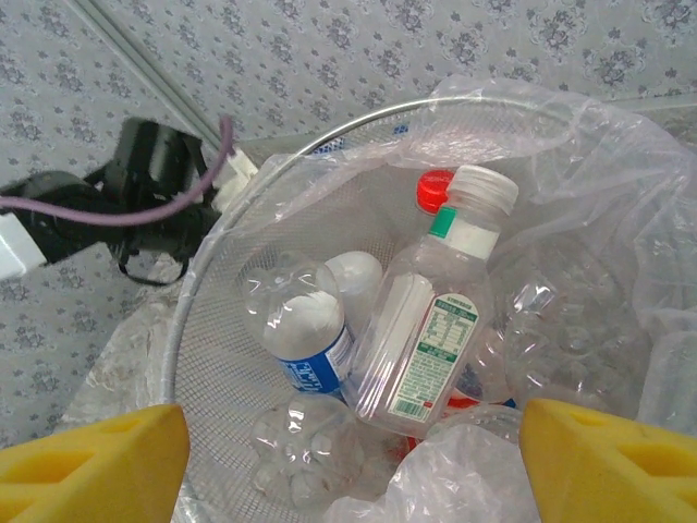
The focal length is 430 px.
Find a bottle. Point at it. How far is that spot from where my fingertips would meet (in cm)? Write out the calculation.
Where the fingertips would meet: pixel (354, 423), depth ≈ 9.3 cm
Bottle: pixel (433, 305), depth ≈ 23.8 cm
Ahead = object depth − fingertip depth = 23.8 − 9.3 = 14.5 cm
Right of the fingertips ≈ 4.6 cm
Down from the fingertips ≈ -1.1 cm
Total distance = √(ahead² + right² + down²) = √(14.5² + 4.6² + (-1.1)²) = 15.3 cm
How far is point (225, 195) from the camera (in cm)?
46.6
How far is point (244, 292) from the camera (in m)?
0.28
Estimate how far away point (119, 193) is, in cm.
38.2
